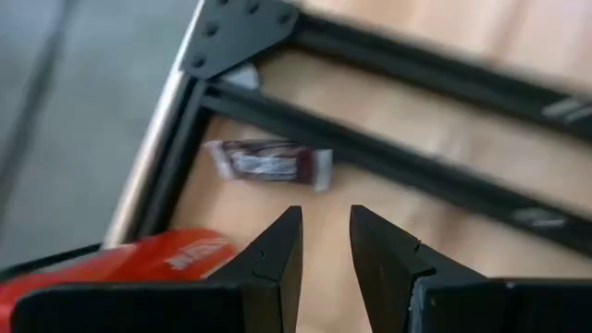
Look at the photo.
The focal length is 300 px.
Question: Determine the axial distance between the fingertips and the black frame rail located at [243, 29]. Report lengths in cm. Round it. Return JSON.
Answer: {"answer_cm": 10}

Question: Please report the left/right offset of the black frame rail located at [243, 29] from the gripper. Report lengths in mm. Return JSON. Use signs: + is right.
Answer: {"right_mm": -46}

